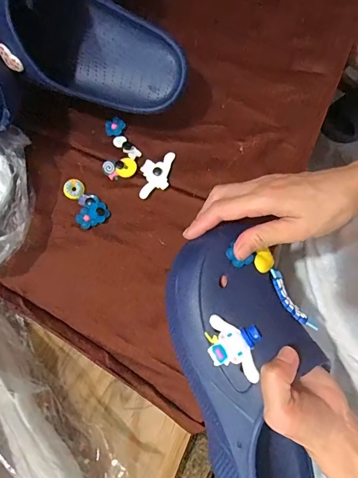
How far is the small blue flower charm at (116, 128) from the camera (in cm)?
45.1
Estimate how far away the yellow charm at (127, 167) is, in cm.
43.7
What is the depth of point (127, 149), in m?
0.44
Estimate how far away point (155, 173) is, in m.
0.43
